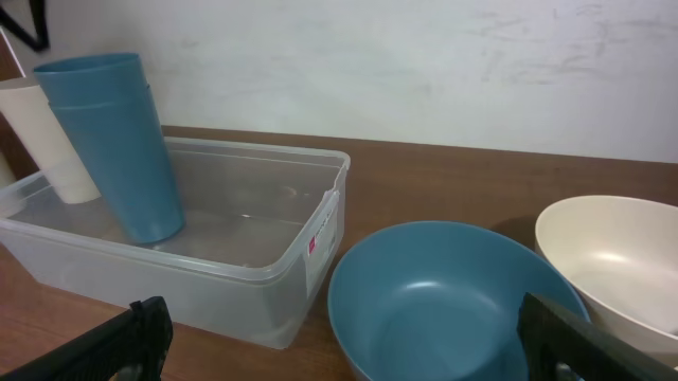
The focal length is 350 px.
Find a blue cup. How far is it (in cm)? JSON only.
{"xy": [83, 80], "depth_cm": 29.5}
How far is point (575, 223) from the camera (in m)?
0.328
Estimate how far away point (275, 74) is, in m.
0.634
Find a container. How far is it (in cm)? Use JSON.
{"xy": [236, 271], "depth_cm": 22.5}
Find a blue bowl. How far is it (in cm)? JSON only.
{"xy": [434, 279], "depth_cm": 31.2}
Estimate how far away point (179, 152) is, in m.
0.420
